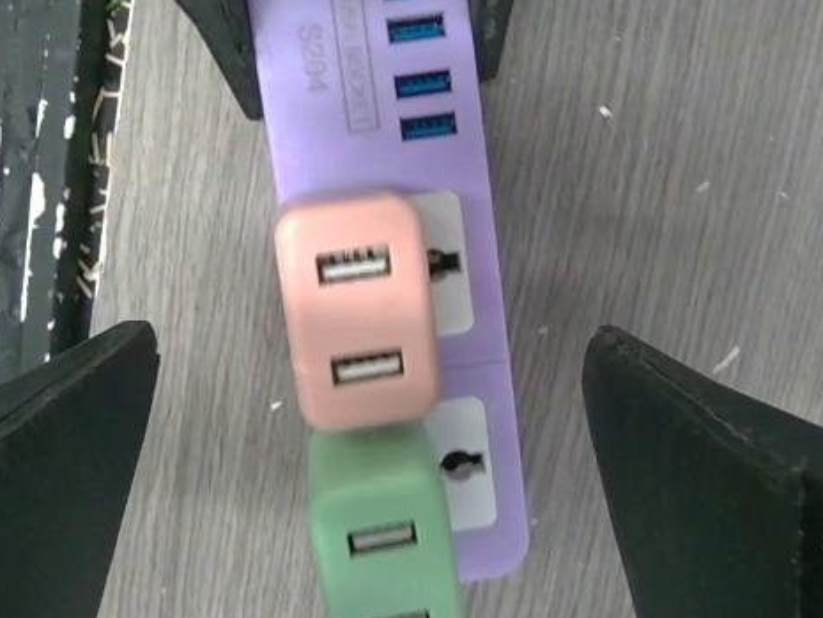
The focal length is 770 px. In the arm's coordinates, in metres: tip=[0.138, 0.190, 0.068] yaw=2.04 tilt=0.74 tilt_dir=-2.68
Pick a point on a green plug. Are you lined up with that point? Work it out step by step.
Green plug: pixel (388, 558)
Spot straight below the gripper: (362, 341)
Error right in the image ≈ 0.005 m
Error up in the image ≈ -0.037 m
Image right, in the arm's axes = (cos(yaw), sin(yaw)) = (cos(2.04), sin(2.04)) = (-0.452, 0.892)
Image up, in the arm's axes = (-sin(yaw), cos(yaw)) = (-0.892, -0.452)
Move = error right × image right + error up × image up = 0.005 × (-0.452, 0.892) + (-0.037) × (-0.892, -0.452) = (0.031, 0.021) m
Goal = tip + move = (0.138, 0.190) + (0.031, 0.021) = (0.169, 0.211) m
Distance to move = √(0.031² + 0.021²) = 0.037 m
Lined up (within 0.02 m)? 0.037 ≥ 0.02, so no
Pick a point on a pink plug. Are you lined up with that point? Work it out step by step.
Pink plug: pixel (354, 312)
Spot straight below the gripper: (362, 341)
Error right in the image ≈ -0.002 m
Error up in the image ≈ 0.010 m
Image right, in the arm's axes = (cos(yaw), sin(yaw)) = (cos(2.04), sin(2.04)) = (-0.452, 0.892)
Image up, in the arm's axes = (-sin(yaw), cos(yaw)) = (-0.892, -0.452)
Move = error right × image right + error up × image up = -0.002 × (-0.452, 0.892) + 0.010 × (-0.892, -0.452) = (-0.008, -0.006) m
Goal = tip + move = (0.138, 0.190) + (-0.008, -0.006) = (0.130, 0.184) m
Distance to move = √((-0.008)² + (-0.006)²) = 0.010 m
Lined up (within 0.02 m)? 0.010 < 0.02, so yes
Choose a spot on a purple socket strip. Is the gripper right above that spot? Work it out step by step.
Purple socket strip: pixel (367, 41)
Spot straight below the gripper: (362, 341)
Error right in the image ≈ 0.001 m
Error up in the image ≈ 0.060 m
Image right, in the arm's axes = (cos(yaw), sin(yaw)) = (cos(2.04), sin(2.04)) = (-0.452, 0.892)
Image up, in the arm's axes = (-sin(yaw), cos(yaw)) = (-0.892, -0.452)
Move = error right × image right + error up × image up = 0.001 × (-0.452, 0.892) + 0.060 × (-0.892, -0.452) = (-0.054, -0.026) m
Goal = tip + move = (0.138, 0.190) + (-0.054, -0.026) = (0.084, 0.164) m
Distance to move = √((-0.054)² + (-0.026)²) = 0.060 m
Lined up (within 0.02 m)? 0.060 ≥ 0.02, so no
